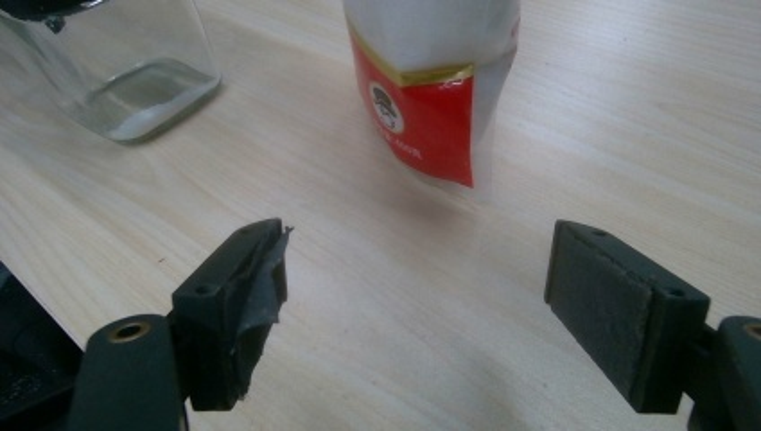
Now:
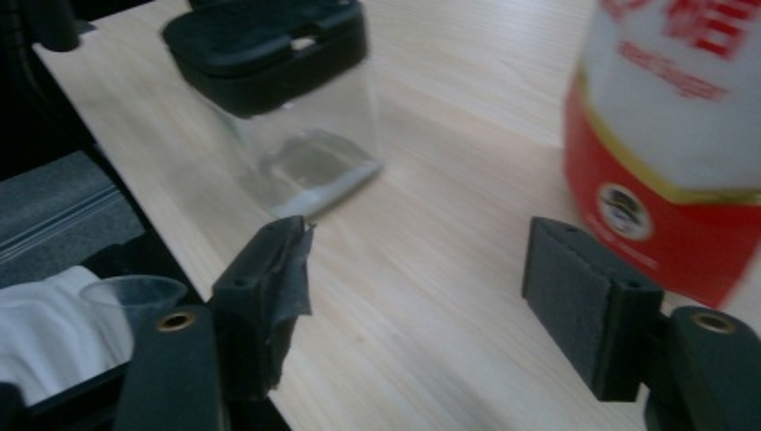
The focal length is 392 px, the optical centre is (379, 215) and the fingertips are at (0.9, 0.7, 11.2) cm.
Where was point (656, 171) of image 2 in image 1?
[385, 60]
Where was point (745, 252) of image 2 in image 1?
[463, 125]
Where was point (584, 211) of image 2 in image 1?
[371, 117]
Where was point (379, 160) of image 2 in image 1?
[217, 78]
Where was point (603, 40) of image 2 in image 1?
out of view
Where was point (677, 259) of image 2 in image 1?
[429, 144]
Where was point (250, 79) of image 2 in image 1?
out of view
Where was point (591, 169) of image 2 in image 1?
[361, 74]
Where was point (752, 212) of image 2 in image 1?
[457, 86]
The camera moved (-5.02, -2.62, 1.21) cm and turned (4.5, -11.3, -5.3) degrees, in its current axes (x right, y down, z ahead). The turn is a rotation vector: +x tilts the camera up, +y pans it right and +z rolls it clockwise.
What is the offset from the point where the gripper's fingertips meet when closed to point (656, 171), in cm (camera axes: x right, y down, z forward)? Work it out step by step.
In image 1: (385, 60)
Lens distortion: small
Without the rotation = (385, 60) rotated by (-4.5, 11.3, 5.3) degrees = (475, 96)
Disparity in x = 475 - 656 = -181 px
Pixels from centre = 475 - 379 = 96 px
Depth = (focal length × move right - pixels from centre × move ahead) / disparity = (392 × (-5.02) - 96 × 1.21) / (-181) = (-1967.84 - 116.16) / (-181) = -2084 / (-181) = 11.5 cm
Right of the camera = (x - centre x) × depth / focal length = (656 - 379) × 11.5 / 392 = 8.1 cm
Down from the camera = (y - centre y) × depth / focal length = (171 - 215) × 11.5 / 392 = -1.3 cm
Offset = (right, down, depth) - fingertips = (8.1, -1.3, 11.5) - (0.9, 0.7, 11.2) = (7.2, -2.0, 0.3) cm
Would closing now pinch that exact spot? no
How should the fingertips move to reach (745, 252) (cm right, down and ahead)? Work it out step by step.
In image 1: (463, 125)
Lens distortion: small
Without the rotation = (463, 125) rotated by (-4.5, 11.3, 5.3) degrees = (554, 164)
Disparity in x = 554 - 745 = -191 px
Pixels from centre = 554 - 379 = 175 px
Depth = (focal length × move right - pixels from centre × move ahead) / disparity = (392 × (-5.02) - 175 × 1.21) / (-191) = (-1967.84 - 211.75) / (-191) = -2179.59 / (-191) = 11.4 cm
Right of the camera ≈ 10.8 cm
Down from the camera ≈ 1.1 cm
Offset = (right, down, depth) - fingertips = (10.8, 1.1, 11.4) - (0.9, 0.7, 11.2) = (9.9, 0.4, 0.2) cm
Would closing now pinch that exact spot? no
